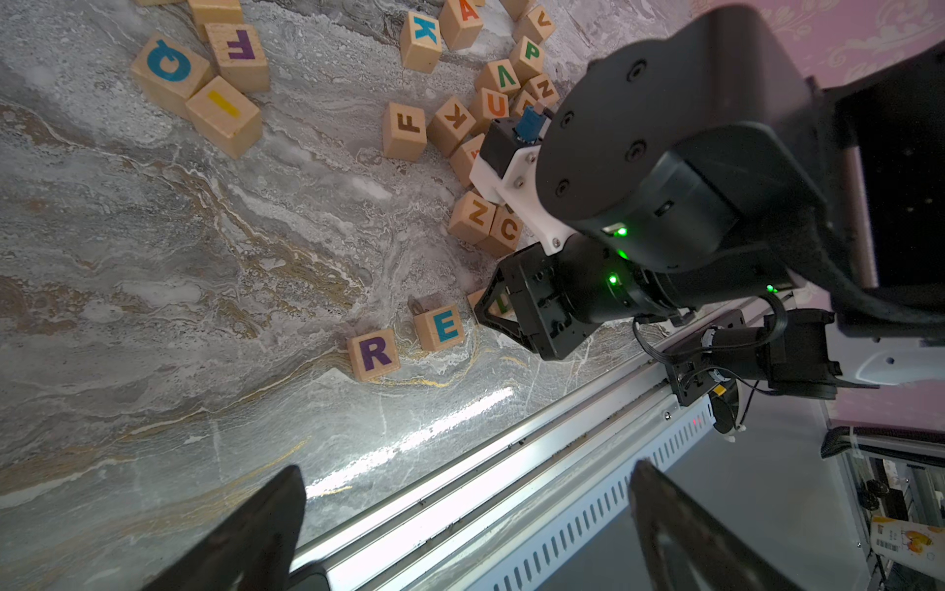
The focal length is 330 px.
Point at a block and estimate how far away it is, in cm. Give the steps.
Location: (172, 72)
Edge pixels: (153, 102), (185, 48)
Size in pixels = √((185 − 153)² + (102 − 48)²) = 63 px
Actual size ≈ 3.9 cm
Distance = focal length × actual size / size in pixels = 330 × 3.9 / 63 = 20.4 cm
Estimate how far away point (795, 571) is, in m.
0.489
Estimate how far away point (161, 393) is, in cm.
20.3
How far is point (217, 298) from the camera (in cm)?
22.3
